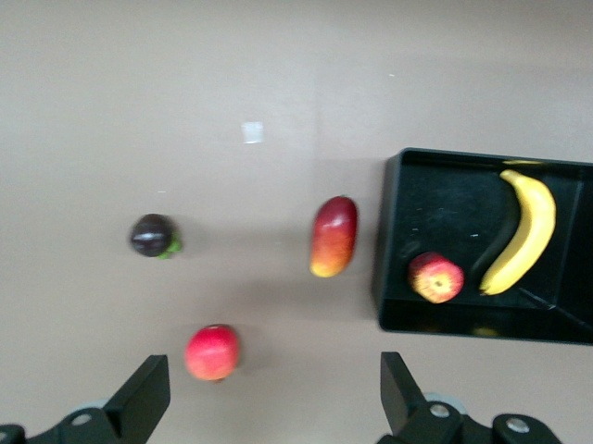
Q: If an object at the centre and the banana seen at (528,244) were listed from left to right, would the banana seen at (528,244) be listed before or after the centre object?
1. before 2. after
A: 2
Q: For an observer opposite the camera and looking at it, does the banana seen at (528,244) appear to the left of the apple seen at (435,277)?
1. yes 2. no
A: 1
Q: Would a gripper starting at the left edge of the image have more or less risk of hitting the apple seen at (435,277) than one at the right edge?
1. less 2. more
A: 1
